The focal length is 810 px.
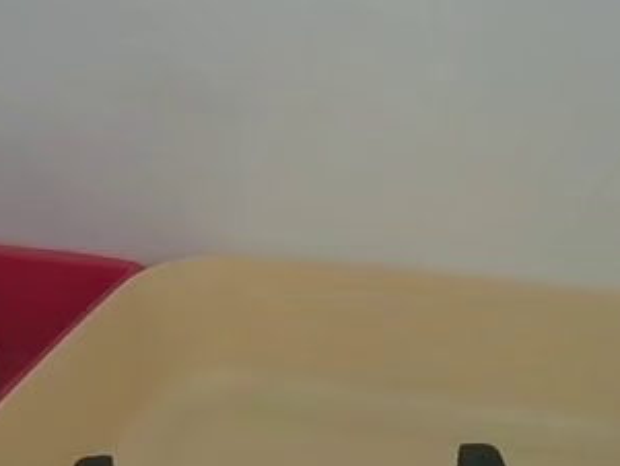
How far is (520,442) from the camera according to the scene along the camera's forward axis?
0.407m

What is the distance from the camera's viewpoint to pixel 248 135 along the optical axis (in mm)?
424

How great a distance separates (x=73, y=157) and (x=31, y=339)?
0.359 ft

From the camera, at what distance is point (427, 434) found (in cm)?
41.4

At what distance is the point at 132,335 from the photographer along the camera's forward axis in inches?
15.99

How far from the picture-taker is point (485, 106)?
1.290 feet

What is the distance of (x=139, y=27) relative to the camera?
41.6 cm

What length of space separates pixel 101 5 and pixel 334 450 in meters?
0.255

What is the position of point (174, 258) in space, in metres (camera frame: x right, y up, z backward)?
(-0.078, -0.015, -0.458)

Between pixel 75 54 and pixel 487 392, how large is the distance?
11.06 inches

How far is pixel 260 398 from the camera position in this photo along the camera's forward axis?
1.433 ft

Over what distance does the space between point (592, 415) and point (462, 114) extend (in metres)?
0.165

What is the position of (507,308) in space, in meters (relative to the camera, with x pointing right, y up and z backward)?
(0.099, -0.038, -0.414)

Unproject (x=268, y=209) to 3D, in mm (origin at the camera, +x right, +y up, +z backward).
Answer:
(-23, 12, -437)

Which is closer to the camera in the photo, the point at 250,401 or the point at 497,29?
the point at 497,29

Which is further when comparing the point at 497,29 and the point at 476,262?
the point at 476,262

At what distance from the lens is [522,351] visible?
418mm

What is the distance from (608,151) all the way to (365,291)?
5.28 inches

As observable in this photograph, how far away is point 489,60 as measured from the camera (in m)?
0.386

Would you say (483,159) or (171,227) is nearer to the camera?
(483,159)

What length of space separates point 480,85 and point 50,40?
0.732 feet
